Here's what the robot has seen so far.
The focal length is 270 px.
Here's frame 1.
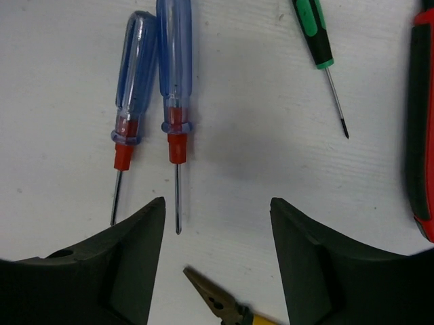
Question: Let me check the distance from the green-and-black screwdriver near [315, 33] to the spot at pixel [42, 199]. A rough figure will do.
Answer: 241 millimeters

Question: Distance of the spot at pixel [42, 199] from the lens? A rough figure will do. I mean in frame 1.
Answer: 224 millimeters

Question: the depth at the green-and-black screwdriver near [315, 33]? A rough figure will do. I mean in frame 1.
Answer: 144 millimeters

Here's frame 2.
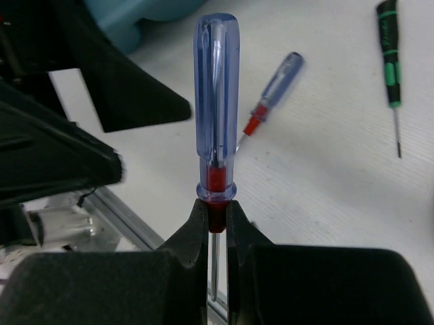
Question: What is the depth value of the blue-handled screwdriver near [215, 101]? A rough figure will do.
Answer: 107 millimeters

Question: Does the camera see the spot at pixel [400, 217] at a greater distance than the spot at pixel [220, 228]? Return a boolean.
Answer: true

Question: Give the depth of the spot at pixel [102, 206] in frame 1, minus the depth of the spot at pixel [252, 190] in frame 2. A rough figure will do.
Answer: -102 millimeters

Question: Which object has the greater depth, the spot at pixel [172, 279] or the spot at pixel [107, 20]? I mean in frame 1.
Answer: the spot at pixel [172, 279]

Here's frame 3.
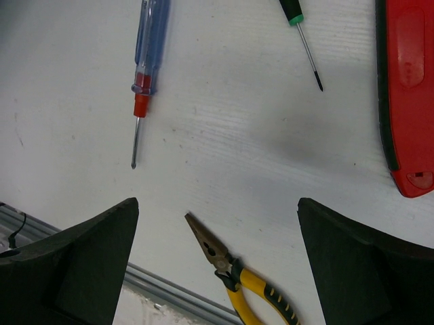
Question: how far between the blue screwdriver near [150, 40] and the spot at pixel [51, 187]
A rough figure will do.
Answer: 245 millimeters

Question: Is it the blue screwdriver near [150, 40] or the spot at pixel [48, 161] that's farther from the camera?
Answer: the spot at pixel [48, 161]

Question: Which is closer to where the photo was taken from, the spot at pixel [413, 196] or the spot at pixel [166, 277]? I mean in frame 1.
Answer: the spot at pixel [413, 196]

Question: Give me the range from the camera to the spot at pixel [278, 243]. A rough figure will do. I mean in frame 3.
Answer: 243 millimeters

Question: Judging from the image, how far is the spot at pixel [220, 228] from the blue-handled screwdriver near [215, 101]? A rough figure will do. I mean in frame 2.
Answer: 62 millimeters

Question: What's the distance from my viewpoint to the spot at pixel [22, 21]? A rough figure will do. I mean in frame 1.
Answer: 170 millimeters

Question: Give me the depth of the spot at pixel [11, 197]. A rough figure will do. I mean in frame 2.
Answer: 107 millimeters

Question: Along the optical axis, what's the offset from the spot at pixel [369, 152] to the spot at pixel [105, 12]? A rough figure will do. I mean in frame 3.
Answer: 43 millimeters

